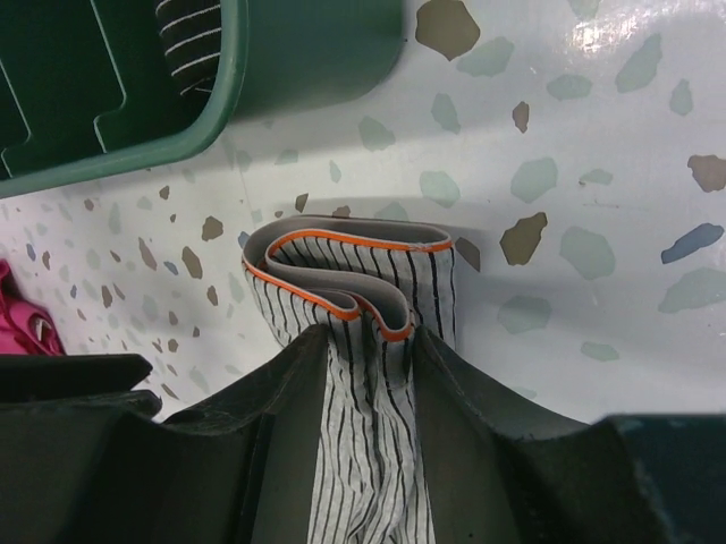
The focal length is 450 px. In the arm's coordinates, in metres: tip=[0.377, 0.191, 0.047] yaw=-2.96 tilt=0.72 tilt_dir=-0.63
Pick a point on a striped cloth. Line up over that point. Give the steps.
Striped cloth: at (366, 278)
Where the gripper would land: (367, 332)
Offset right in the picture ≈ -0.003 m
Offset up in the picture ≈ 0.018 m
Picture right, in the arm's axes = (cos(yaw), sin(yaw)) = (cos(-2.96), sin(-2.96)) = (-0.984, -0.181)
Picture up, in the arm's axes = (-sin(yaw), cos(yaw)) = (0.181, -0.984)
Move = offset right × picture right + offset up × picture up = -0.003 × (-0.984, -0.181) + 0.018 × (0.181, -0.984) = (0.006, -0.017) m
Target = tip + move = (0.377, 0.191) + (0.006, -0.017) = (0.383, 0.174) m
Length of the move = √(0.006² + (-0.017)²) = 0.018 m
Lined up before moving (within 0.02 m)? 0.018 < 0.02, so yes
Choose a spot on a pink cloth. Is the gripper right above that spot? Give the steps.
Pink cloth: at (28, 333)
Where the gripper would land: (367, 332)
Offset right in the picture ≈ -0.342 m
Offset up in the picture ≈ -0.104 m
Picture right, in the arm's axes = (cos(yaw), sin(yaw)) = (cos(-2.96), sin(-2.96)) = (-0.984, -0.181)
Picture up, in the arm's axes = (-sin(yaw), cos(yaw)) = (0.181, -0.984)
Move = offset right × picture right + offset up × picture up = -0.342 × (-0.984, -0.181) + (-0.104) × (0.181, -0.984) = (0.318, 0.164) m
Target = tip + move = (0.377, 0.191) + (0.318, 0.164) = (0.695, 0.355) m
Length of the move = √(0.318² + 0.164²) = 0.358 m
Lined up (within 0.02 m)? 0.358 ≥ 0.02, so no
